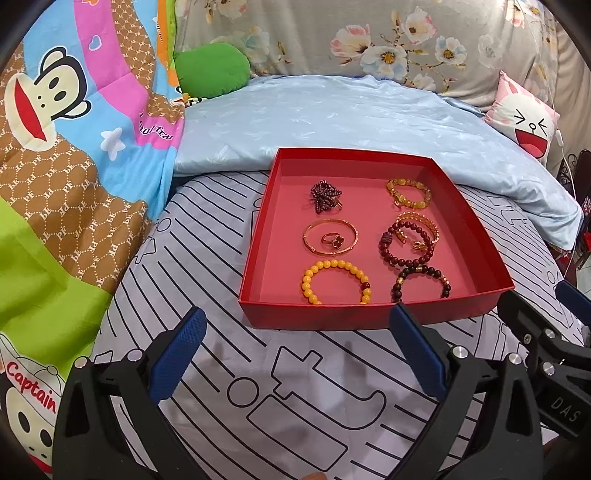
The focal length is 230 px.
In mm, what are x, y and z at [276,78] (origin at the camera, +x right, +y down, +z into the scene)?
(-83, -709, 813)

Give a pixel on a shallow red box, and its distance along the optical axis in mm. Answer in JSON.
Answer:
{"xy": [373, 318], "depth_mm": 155}

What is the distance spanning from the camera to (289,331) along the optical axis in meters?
0.18

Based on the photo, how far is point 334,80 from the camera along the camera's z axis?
76.5 cm

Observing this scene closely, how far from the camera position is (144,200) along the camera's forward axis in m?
0.28

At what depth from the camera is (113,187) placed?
27.0cm

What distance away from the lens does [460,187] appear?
12.62 inches

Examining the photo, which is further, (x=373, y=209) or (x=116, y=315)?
(x=373, y=209)

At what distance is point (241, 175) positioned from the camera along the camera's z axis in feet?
1.14

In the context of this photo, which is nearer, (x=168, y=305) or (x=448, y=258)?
(x=168, y=305)

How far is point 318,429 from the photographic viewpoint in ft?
0.40

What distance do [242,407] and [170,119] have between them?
575 mm

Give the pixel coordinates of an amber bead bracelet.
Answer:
[408,192]

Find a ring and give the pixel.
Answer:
(332, 240)

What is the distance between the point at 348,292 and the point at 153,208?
31.0 centimetres

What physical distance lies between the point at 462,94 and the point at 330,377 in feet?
4.17

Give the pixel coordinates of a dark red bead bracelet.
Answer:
(406, 247)

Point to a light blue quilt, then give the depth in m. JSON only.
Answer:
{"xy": [351, 115], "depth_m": 0.461}

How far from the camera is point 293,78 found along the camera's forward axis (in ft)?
2.62

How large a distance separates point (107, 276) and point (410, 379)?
342 mm

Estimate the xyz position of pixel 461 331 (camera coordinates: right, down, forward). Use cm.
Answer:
(15.8, 8.7, 16.1)

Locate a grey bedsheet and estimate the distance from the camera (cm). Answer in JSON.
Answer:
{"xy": [207, 281], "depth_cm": 21.6}

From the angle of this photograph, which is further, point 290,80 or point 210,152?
point 290,80
